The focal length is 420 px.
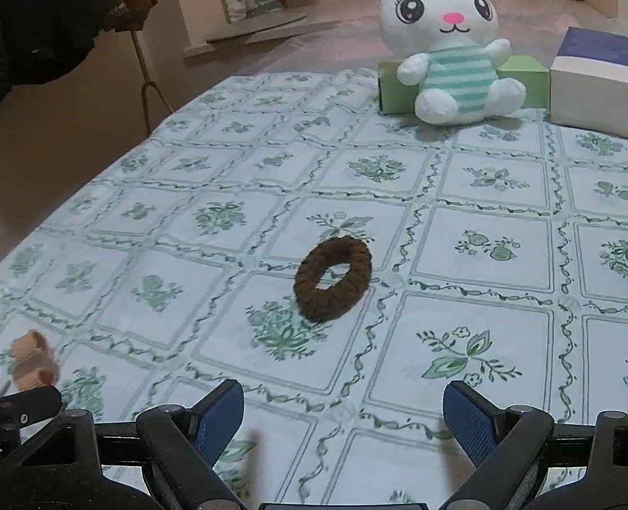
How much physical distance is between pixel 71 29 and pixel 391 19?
707mm

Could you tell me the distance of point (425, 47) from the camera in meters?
0.356

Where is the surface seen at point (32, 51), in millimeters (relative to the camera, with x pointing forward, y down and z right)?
(611, -395, -538)

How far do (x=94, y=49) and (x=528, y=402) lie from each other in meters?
1.494

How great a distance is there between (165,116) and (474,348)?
158.9 centimetres

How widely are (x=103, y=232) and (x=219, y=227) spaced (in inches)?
5.00

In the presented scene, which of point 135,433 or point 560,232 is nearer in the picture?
point 135,433

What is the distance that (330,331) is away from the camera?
22.1 cm

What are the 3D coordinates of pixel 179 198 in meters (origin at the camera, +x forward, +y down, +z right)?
(0.373, -0.052, -0.122)

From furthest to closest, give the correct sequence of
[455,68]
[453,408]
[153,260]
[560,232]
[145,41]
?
[145,41] → [455,68] → [153,260] → [560,232] → [453,408]

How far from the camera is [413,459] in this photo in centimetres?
15.7

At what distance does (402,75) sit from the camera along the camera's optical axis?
368 millimetres

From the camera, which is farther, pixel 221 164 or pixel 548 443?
pixel 221 164

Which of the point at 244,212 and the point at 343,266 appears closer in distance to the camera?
the point at 343,266

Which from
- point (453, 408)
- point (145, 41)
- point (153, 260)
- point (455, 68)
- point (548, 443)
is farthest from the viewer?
point (145, 41)

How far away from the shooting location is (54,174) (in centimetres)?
118.5

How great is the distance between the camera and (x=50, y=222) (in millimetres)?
400

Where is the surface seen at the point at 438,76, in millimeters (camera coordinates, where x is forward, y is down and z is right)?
(359, -167, 112)

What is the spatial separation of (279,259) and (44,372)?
171mm

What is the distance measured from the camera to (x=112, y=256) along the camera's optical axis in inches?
12.78

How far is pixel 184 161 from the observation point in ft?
1.442

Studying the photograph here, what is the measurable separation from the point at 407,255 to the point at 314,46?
0.659 m

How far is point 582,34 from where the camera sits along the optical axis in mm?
436
